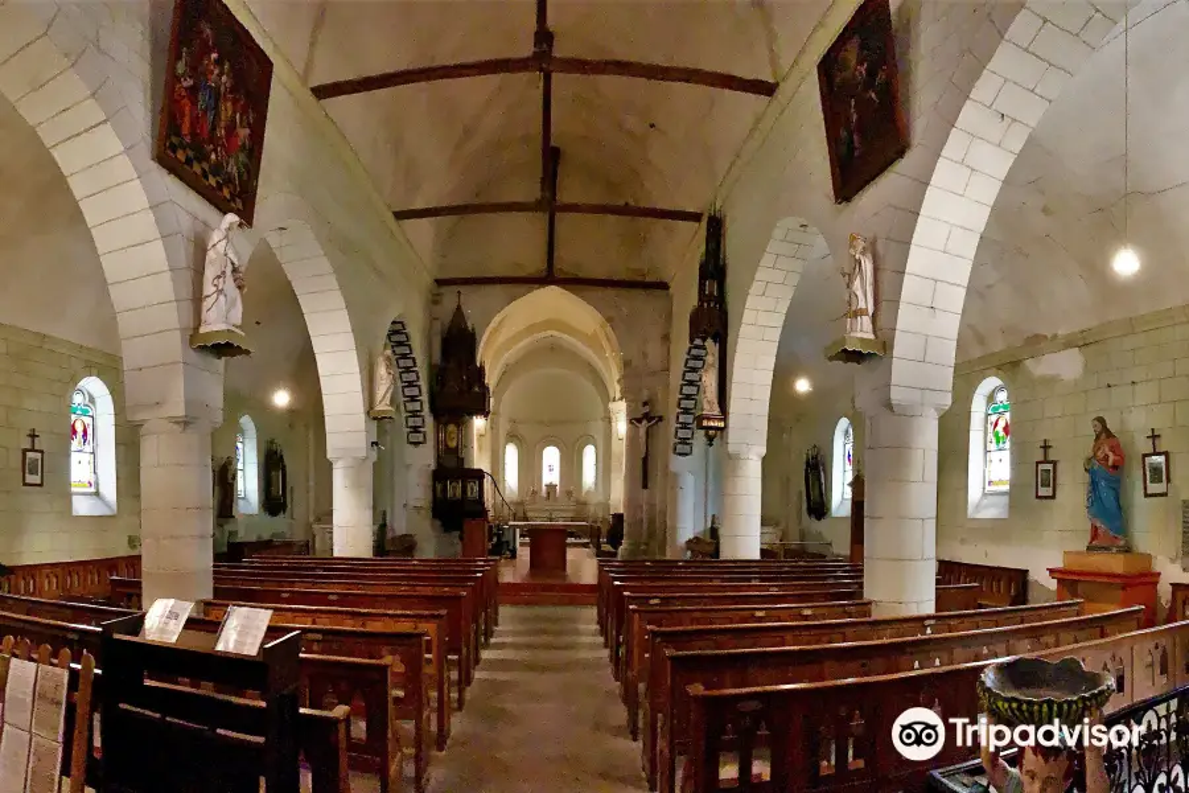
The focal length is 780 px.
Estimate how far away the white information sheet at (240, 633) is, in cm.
291.4
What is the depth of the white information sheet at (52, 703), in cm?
287.7
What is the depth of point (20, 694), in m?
3.000
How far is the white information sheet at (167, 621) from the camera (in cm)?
314.5
